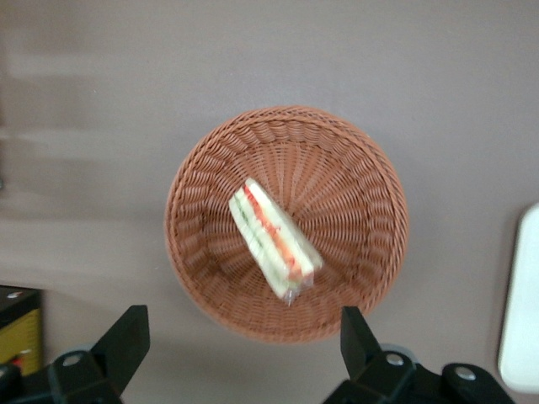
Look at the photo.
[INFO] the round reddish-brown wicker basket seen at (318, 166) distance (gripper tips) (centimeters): 28.8
